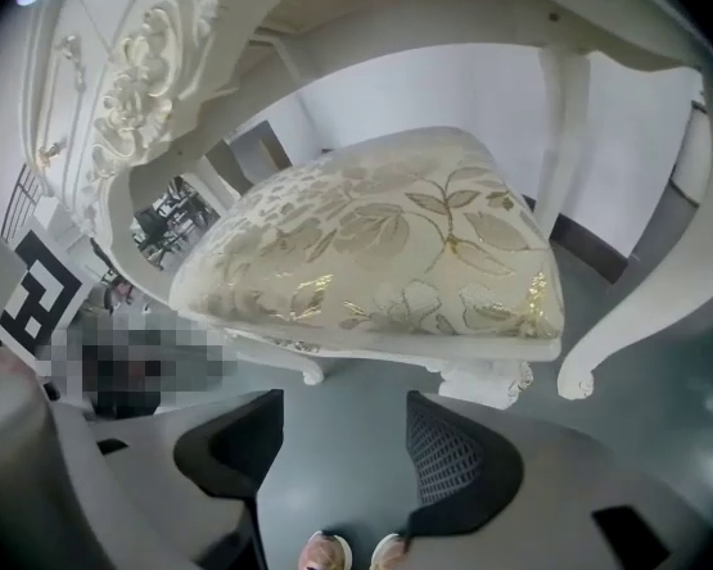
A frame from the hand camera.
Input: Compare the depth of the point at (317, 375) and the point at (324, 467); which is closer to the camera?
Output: point at (324, 467)
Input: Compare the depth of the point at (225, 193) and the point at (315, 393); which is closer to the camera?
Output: point at (315, 393)
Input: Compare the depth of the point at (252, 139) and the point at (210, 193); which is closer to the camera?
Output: point at (210, 193)
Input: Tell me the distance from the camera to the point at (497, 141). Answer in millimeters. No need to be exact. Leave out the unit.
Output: 496
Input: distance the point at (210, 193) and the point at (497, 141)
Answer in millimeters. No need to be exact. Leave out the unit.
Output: 946
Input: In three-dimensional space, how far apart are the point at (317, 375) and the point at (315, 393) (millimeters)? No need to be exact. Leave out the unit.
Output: 48
